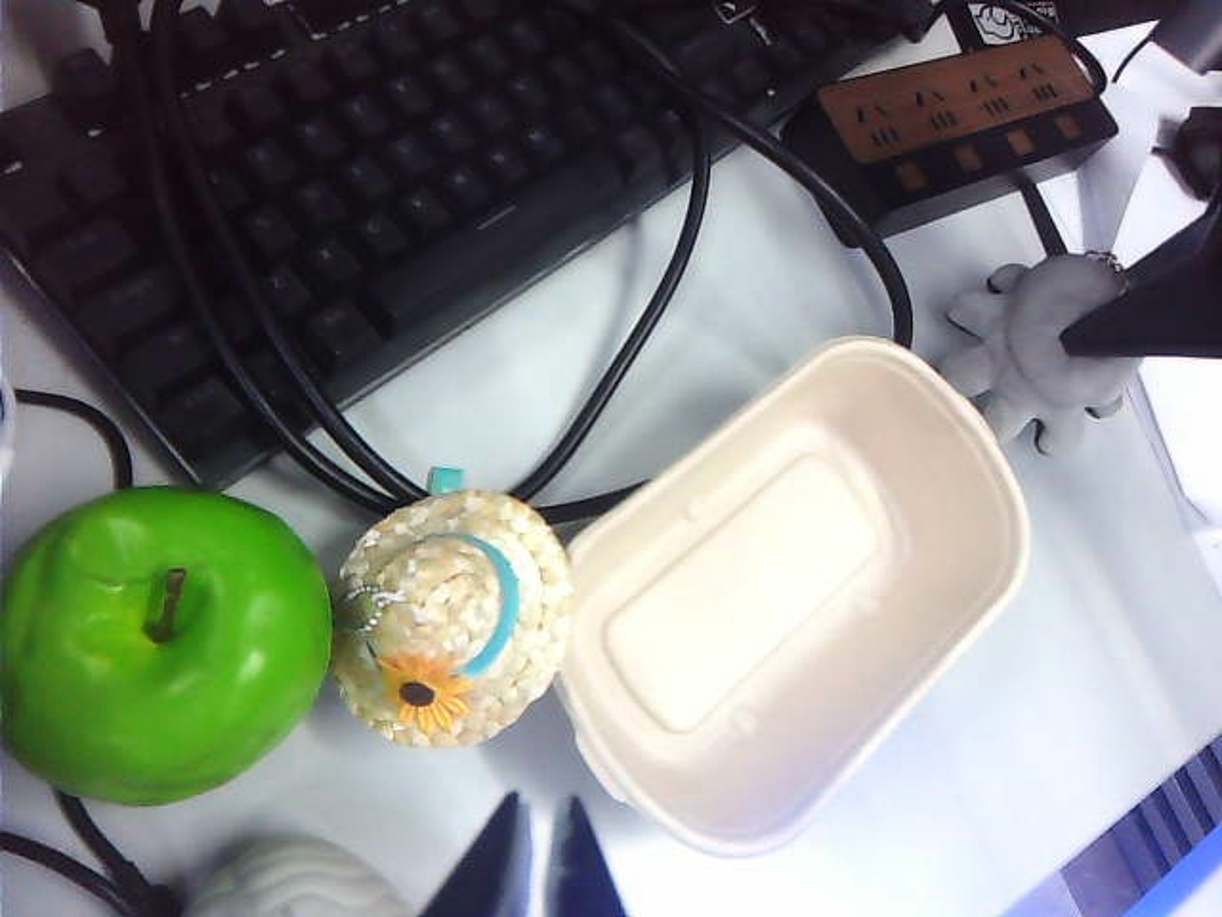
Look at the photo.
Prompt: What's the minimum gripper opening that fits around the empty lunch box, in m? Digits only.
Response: 0.119

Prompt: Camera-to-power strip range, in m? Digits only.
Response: 0.437

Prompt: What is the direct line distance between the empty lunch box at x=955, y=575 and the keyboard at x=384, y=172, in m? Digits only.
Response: 0.272

